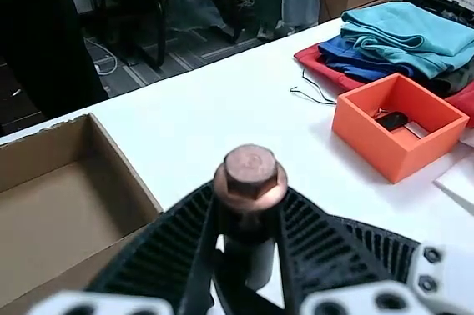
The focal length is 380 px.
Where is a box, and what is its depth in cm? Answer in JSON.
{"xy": [397, 152], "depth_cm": 37.7}
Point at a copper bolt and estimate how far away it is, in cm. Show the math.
Location: (249, 181)
Edge pixels: (221, 200), (276, 161)
Span in pixels = sqrt((276 - 221)**2 + (200 - 161)**2) = 67 px
Actual span ~ 2.1 cm
Distance from the camera = focal length * actual span / span in pixels = 380 * 2.1 / 67 = 11.9 cm
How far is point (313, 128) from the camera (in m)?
0.461
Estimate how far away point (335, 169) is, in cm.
41.1
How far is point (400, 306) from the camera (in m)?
0.073
